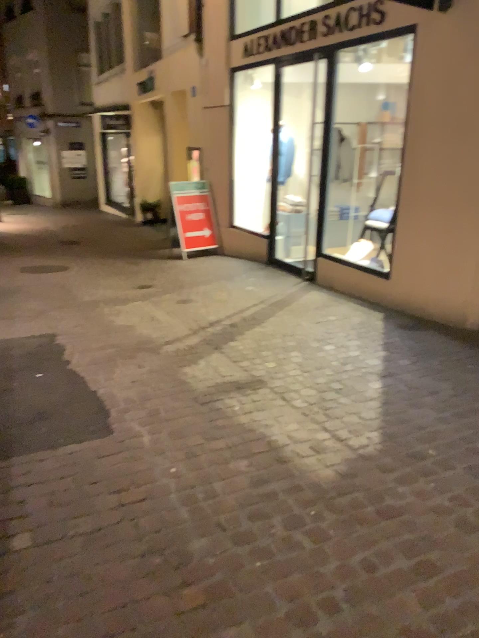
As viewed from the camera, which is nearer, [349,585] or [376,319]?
[349,585]

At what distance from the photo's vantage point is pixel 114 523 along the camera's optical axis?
2061 mm

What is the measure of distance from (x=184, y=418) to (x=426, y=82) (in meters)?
3.33

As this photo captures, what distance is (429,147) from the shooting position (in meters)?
4.37

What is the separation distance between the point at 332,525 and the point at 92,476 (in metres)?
1.09

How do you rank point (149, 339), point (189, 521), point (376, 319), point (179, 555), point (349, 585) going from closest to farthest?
point (349, 585), point (179, 555), point (189, 521), point (149, 339), point (376, 319)

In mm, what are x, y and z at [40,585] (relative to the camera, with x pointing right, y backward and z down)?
(-661, -1745, 912)

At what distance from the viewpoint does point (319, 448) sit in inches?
103

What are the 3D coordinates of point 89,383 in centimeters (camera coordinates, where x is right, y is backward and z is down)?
(-97, -343, 47)

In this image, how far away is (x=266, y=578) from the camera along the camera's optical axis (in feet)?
5.85

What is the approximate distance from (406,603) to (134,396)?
1994 mm

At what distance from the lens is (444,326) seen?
4.44 metres

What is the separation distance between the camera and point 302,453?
2576mm

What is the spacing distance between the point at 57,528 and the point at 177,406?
1.15 metres

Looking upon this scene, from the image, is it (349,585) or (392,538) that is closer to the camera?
(349,585)

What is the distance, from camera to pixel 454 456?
99.2 inches

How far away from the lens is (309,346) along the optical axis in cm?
407

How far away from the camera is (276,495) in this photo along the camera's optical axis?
7.34 ft

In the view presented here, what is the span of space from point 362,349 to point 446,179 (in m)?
1.59

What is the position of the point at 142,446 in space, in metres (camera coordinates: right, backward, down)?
(-0.49, -2.65, 0.68)

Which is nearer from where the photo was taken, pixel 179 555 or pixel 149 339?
pixel 179 555

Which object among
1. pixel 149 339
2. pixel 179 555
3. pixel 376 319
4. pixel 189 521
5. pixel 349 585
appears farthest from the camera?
pixel 376 319

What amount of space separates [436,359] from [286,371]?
109 centimetres
